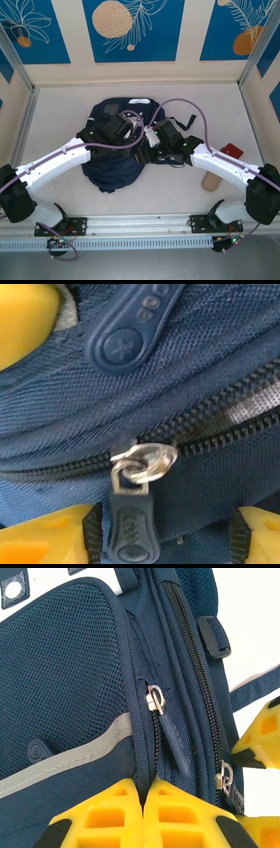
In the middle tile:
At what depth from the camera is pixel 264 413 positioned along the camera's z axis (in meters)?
0.079

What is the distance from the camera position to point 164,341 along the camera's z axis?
75 millimetres

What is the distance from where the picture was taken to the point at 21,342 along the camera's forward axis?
7.4 centimetres

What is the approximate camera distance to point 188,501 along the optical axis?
0.095m

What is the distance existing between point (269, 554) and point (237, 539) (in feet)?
0.069

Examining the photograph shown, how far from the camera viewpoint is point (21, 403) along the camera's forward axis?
3.33 inches

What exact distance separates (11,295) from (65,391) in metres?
0.026

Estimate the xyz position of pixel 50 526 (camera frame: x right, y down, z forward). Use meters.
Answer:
(-0.019, 0.022, 0.081)

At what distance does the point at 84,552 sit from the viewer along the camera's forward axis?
0.264 feet

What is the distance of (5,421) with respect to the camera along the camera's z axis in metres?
0.088

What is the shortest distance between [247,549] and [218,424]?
2.8 cm

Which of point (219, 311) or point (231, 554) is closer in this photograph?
point (219, 311)

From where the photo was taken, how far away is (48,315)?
0.074 m

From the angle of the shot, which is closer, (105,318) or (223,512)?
(105,318)

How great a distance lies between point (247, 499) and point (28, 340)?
6.6 cm

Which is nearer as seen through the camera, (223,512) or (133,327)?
(133,327)

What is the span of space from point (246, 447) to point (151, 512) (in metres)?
0.029

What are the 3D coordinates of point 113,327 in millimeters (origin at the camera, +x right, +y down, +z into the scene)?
(-5, -19, 71)

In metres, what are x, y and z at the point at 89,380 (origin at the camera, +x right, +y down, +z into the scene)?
(-0.011, -0.010, 0.080)

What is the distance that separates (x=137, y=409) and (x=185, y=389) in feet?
0.038

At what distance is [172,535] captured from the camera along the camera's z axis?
101 millimetres
